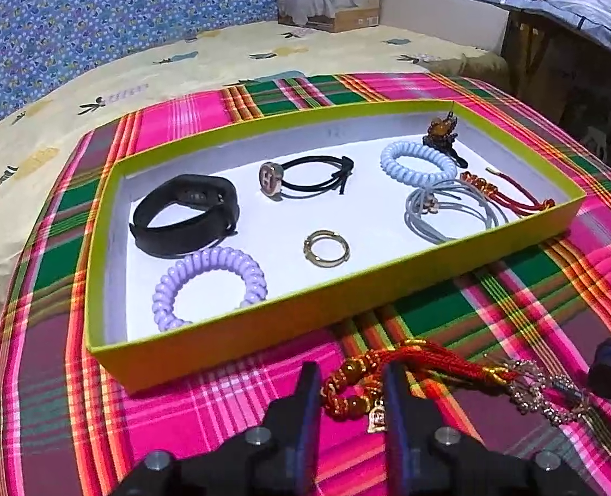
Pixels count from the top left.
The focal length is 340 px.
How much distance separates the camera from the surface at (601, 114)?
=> 0.838 m
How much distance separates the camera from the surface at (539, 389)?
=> 0.109 m
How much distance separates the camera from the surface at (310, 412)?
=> 0.085 m
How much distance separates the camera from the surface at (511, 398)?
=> 0.109 m
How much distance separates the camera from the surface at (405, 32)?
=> 1.220 m
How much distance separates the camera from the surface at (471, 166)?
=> 0.235 m
